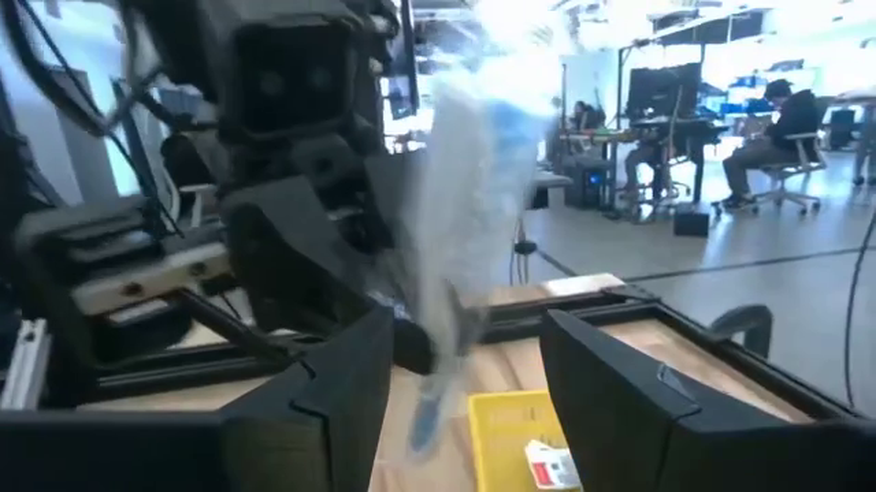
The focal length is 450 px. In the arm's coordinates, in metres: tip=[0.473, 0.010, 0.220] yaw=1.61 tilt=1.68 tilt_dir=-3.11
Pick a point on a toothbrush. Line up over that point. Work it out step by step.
Toothbrush: pixel (427, 413)
Going straight down, the gripper lands at: (477, 324)
Offset right in the picture ~ -0.015 m
Offset up in the picture ~ 0.013 m, after correcting for the viewing angle (in raw pixels, the point is below the landing spot)
Picture right, in the arm's axes = (cos(yaw), sin(yaw)) = (cos(1.61), sin(1.61)) = (-0.039, 0.999)
Picture up, in the arm's axes = (-sin(yaw), cos(yaw)) = (-0.999, -0.039)
Move = offset right * picture right + offset up * picture up = -0.015 * (-0.039, 0.999) + 0.013 * (-0.999, -0.039) = (-0.012, -0.015) m
New position = tip + move = (0.473, 0.010) + (-0.012, -0.015) = (0.461, -0.005) m
Length of the move = sqrt((-0.012)**2 + (-0.015)**2) = 0.019 m
Lined up before moving (within 0.02 m)? 0.019 < 0.02, so yes
